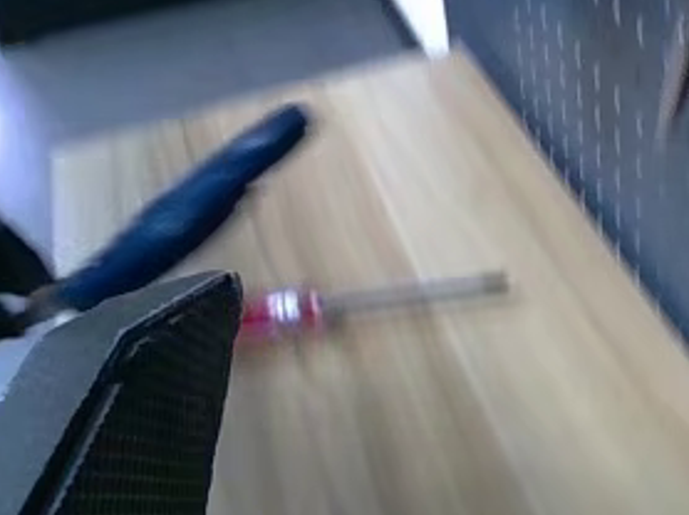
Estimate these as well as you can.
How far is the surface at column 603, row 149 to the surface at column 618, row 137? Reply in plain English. It's about 25 mm.
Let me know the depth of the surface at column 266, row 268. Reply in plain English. It's about 544 mm away.
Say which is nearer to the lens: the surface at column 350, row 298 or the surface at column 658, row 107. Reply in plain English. The surface at column 658, row 107, I think.
